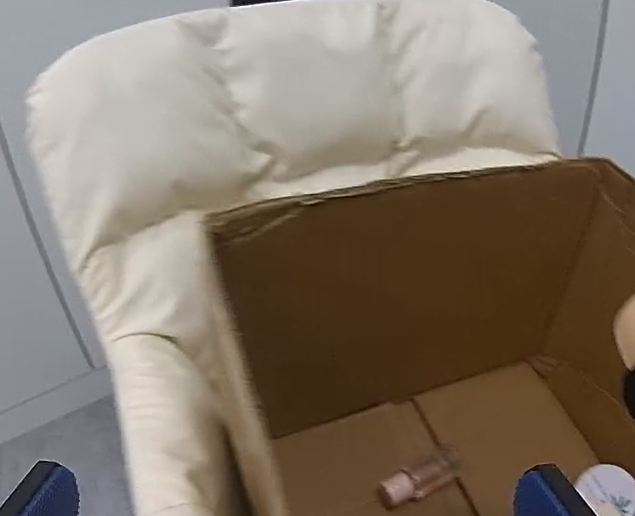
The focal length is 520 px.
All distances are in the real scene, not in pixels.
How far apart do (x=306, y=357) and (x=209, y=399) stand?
0.073m

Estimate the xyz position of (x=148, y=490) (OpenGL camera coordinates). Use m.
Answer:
(-0.093, -0.126, -0.256)

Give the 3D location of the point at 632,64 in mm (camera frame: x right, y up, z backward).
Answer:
(894, 576, -1221)

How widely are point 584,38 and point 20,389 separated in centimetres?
161.1

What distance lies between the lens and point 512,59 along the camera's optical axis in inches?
19.22

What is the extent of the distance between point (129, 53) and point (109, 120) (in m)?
0.065

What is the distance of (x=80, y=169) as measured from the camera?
361mm

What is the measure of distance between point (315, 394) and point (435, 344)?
10.1 centimetres

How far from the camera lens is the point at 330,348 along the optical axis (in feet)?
1.153

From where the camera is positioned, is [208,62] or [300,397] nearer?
[300,397]

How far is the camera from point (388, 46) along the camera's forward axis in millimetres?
486

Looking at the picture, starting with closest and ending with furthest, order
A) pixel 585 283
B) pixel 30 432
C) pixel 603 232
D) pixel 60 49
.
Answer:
pixel 603 232, pixel 585 283, pixel 60 49, pixel 30 432

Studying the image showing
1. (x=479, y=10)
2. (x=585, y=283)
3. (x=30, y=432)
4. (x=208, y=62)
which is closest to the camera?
(x=585, y=283)

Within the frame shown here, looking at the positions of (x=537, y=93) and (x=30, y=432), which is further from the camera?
(x=30, y=432)

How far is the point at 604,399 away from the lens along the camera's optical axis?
38.2cm

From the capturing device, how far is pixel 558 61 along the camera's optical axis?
4.015 feet

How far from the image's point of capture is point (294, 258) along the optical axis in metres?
0.297

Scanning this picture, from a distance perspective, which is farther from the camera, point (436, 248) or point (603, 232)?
point (603, 232)

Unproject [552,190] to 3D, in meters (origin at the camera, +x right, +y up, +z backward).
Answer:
(0.165, 0.050, -0.341)

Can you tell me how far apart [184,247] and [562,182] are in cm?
28.4

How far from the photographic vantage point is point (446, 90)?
1.621 feet

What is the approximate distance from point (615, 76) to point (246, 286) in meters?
1.462

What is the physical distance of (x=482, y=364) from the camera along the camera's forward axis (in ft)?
1.446
